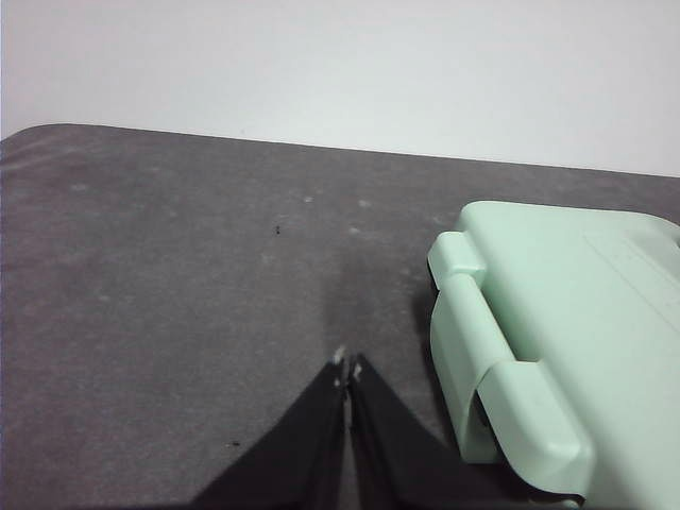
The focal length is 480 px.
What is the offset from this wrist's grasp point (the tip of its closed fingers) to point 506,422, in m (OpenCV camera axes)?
(0.062, 0.037, 0.071)

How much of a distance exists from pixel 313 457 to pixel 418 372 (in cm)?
24.7

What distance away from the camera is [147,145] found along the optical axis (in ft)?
2.036

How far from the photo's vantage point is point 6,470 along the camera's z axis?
22.4 centimetres

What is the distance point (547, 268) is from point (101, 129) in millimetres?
615

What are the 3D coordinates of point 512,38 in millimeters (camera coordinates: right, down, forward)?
(220, -290, 650)

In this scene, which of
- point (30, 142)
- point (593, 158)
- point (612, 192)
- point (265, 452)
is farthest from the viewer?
point (593, 158)

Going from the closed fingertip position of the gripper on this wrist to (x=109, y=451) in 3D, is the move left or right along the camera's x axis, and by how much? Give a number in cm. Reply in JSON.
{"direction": "left", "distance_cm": 11.9}

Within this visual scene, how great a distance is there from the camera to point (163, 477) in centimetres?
23.1

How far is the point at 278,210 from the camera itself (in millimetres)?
499

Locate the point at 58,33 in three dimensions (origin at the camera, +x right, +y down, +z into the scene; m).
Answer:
(-0.361, -0.278, 0.604)

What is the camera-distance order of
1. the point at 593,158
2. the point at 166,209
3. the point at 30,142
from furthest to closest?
the point at 593,158
the point at 30,142
the point at 166,209

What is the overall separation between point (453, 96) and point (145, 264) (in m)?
0.488

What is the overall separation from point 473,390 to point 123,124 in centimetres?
62.5

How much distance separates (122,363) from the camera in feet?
0.951

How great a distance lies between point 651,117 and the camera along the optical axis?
721mm

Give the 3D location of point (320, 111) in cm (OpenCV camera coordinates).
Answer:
(-3.9, -20.3, 67.9)

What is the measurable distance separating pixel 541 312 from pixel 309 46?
20.58 inches

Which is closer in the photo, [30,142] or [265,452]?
[265,452]

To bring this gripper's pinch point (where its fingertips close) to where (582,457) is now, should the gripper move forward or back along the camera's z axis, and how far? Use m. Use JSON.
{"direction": "forward", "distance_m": 0.050}

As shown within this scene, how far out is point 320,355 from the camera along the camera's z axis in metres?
0.317

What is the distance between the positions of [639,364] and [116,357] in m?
0.278

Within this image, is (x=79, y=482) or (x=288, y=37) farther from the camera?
(x=288, y=37)

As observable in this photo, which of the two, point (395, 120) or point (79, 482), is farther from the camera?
point (395, 120)

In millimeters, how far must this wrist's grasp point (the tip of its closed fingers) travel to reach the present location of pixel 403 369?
199

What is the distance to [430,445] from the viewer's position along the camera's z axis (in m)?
0.079

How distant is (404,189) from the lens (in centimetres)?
59.1
